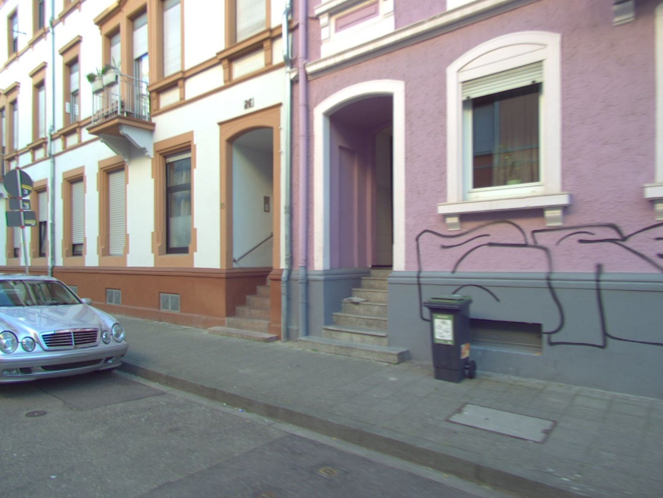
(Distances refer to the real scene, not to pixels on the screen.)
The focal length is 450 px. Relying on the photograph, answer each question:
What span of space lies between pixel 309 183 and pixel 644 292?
4.60 metres

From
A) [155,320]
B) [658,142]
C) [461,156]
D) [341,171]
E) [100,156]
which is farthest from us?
[100,156]

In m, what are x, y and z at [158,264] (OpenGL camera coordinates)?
(-3.93, -0.34, -9.96)

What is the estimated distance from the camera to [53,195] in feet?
44.8

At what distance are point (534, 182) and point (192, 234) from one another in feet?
22.7

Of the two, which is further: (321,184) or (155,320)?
(155,320)

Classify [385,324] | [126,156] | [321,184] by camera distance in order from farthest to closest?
[126,156], [321,184], [385,324]

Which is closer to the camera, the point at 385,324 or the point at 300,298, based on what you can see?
the point at 385,324

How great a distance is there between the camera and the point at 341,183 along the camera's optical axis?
761 cm

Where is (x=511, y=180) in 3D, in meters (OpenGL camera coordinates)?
(2.33, 0.86, -5.99)

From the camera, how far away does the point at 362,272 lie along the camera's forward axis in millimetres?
7822

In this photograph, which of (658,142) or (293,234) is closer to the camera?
(658,142)

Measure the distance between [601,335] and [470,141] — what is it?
2642 millimetres

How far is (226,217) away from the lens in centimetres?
852

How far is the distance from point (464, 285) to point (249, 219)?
192 inches

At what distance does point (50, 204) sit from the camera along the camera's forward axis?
1370 cm

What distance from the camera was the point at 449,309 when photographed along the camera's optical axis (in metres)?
4.99

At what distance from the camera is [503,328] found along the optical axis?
5.46 meters

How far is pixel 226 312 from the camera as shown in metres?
8.45

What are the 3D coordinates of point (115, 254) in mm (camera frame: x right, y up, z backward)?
(-5817, -138, -11737)

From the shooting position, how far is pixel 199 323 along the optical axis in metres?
8.88

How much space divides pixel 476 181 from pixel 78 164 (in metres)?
11.6

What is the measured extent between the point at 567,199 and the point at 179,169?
8473 millimetres
